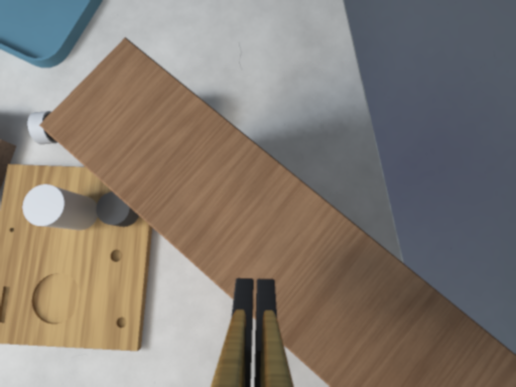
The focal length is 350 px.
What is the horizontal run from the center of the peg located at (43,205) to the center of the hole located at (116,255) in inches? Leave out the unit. 2
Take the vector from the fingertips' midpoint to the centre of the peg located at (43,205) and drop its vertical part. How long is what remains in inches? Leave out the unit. 7
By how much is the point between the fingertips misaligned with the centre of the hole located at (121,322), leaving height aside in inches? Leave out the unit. 5
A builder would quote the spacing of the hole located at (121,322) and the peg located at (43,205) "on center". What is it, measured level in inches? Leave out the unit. 4
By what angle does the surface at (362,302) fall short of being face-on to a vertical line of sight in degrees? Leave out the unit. 0
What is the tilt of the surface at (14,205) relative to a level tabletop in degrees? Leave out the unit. 0
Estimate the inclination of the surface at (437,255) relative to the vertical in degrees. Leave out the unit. 90
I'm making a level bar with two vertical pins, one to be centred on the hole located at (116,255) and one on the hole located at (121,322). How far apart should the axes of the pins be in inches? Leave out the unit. 2
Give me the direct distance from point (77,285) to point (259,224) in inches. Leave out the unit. 10
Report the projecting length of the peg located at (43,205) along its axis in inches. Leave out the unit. 2
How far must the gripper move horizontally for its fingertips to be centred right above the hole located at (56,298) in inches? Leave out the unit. 7
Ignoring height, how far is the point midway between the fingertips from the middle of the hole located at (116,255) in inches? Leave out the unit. 5
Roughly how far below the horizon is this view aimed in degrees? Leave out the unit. 80
